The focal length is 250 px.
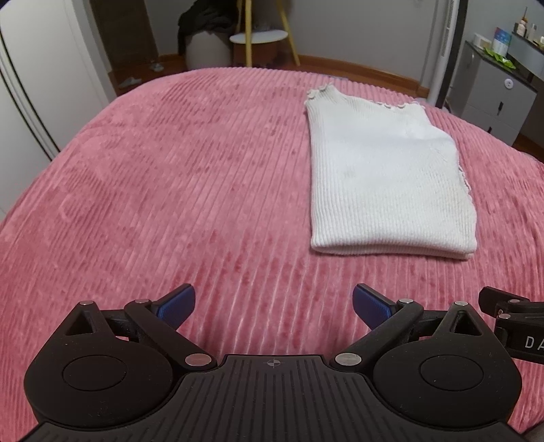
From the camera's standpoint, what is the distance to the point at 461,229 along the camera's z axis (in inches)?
8.73

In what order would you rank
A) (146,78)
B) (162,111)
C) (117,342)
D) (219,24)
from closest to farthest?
1. (117,342)
2. (162,111)
3. (219,24)
4. (146,78)

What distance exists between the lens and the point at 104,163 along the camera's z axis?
1.253 feet

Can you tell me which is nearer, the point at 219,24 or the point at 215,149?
the point at 215,149

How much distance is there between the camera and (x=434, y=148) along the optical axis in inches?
10.67

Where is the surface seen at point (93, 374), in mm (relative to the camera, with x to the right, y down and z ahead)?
(-47, 39, 46)

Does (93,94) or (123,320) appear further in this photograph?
(93,94)

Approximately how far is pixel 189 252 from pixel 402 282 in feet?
0.773

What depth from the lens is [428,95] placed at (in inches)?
49.52

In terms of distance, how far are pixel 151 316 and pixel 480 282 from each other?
326 millimetres

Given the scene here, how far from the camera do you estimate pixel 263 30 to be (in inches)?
55.85

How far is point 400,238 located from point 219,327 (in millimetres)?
197

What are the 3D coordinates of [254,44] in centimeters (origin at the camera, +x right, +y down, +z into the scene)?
(-11.9, -118.6, 137.7)

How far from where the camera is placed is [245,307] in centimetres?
24.2

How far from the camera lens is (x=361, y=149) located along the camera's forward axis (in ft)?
0.941

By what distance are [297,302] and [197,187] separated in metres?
0.199

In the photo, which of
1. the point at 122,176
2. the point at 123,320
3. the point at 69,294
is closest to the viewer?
the point at 123,320

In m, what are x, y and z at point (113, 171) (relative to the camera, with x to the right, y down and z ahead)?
(-0.270, -0.091, 0.365)

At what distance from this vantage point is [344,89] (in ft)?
1.438

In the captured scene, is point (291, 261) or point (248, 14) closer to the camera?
point (291, 261)

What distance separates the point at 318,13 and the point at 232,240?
1822 millimetres

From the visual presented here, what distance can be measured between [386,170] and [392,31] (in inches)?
66.30

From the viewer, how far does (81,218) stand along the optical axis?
32.1 centimetres
